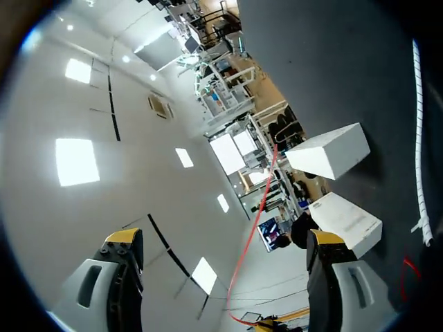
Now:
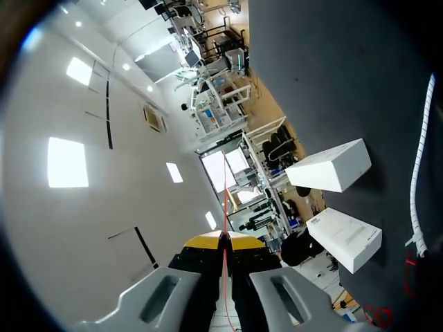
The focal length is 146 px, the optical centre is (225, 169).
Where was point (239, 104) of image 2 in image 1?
[244, 86]
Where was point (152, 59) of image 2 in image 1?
[152, 48]
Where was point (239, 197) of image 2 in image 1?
[251, 178]
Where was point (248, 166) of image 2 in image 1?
[256, 148]
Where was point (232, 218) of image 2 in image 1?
[244, 200]
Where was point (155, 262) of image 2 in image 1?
[169, 247]
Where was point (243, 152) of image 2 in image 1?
[250, 134]
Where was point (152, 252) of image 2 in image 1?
[165, 238]
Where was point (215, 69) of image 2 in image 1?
[217, 53]
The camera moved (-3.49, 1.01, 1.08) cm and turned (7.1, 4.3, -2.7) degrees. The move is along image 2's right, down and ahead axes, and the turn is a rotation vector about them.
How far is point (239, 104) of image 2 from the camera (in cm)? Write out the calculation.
In image 1: (244, 86)
Lens distortion: too large to triangulate
Depth ≈ 443.6 cm
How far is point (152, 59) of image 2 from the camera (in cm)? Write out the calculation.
In image 1: (152, 48)
Lens distortion: too large to triangulate
Depth ≈ 352.6 cm
